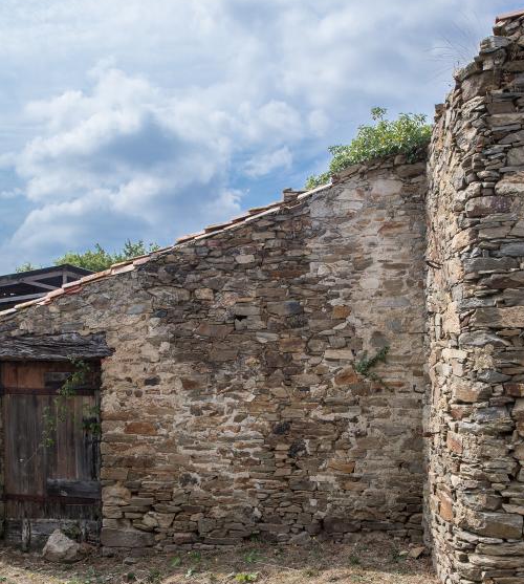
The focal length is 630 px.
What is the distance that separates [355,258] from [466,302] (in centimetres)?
231

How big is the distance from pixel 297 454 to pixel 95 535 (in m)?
2.78

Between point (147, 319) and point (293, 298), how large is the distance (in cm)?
180

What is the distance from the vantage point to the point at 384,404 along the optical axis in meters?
7.11

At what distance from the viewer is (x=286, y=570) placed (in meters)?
6.43

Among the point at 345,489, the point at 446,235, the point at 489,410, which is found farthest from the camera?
the point at 345,489

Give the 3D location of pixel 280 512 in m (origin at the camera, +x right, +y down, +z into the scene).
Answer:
(0.21, 2.56, 7.22)

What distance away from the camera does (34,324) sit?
793 cm

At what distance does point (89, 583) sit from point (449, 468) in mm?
4095

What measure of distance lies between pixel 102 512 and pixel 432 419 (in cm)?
416

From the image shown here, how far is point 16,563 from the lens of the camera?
7.55 metres

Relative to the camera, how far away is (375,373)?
23.5 feet

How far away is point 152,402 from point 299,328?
1.98 m

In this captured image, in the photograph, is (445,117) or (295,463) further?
(295,463)

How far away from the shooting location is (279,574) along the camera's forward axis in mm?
6374

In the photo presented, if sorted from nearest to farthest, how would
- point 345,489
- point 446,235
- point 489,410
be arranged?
point 489,410
point 446,235
point 345,489

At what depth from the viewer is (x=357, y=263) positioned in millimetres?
7321

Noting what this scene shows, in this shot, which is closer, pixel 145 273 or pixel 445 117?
pixel 445 117

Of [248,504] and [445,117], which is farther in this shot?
[248,504]

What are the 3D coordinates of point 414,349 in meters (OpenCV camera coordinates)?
(1.74, 0.66, 7.11)

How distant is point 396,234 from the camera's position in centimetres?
727

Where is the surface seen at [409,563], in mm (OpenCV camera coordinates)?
(1537, 2837, 6408)

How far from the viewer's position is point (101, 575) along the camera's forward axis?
23.1ft
